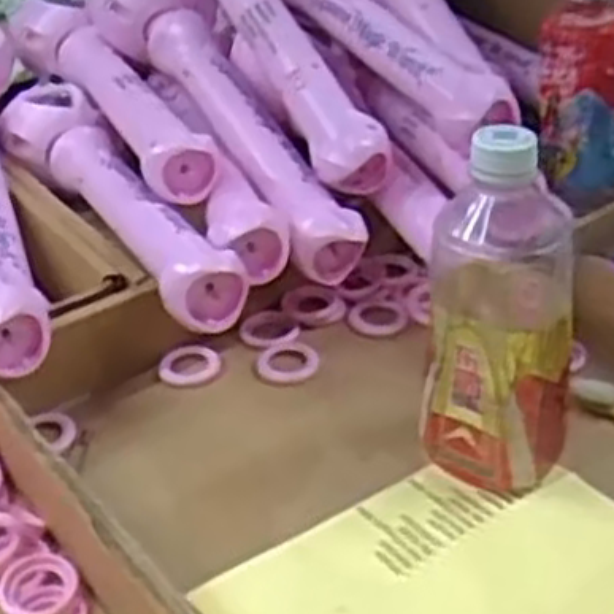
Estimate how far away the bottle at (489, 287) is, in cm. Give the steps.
Edge pixels: (512, 124), (493, 493)
Physical size: about 18.6 cm
Apparent size = sqrt((512 - 493)^2 + (493 - 124)^2) = 369 px
Focal length: about 1130 px
Depth = focal length * physical size / apparent size = 1130 * 18.6 / 369 = 57.0 cm
